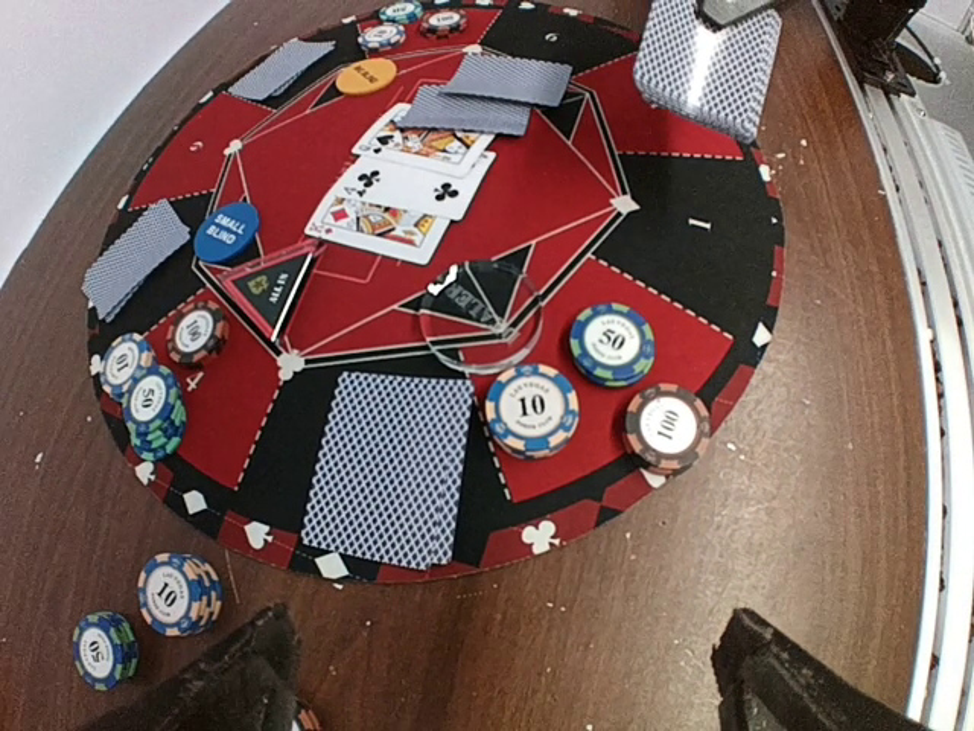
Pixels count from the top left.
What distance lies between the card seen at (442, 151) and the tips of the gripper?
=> It measures 28.6 centimetres.
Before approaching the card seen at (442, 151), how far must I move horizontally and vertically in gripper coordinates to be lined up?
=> Move the gripper 4.0 centimetres to the left and 9.4 centimetres up.
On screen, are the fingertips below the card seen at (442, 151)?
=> Yes.
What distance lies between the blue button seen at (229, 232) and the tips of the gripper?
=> It measures 29.9 centimetres.
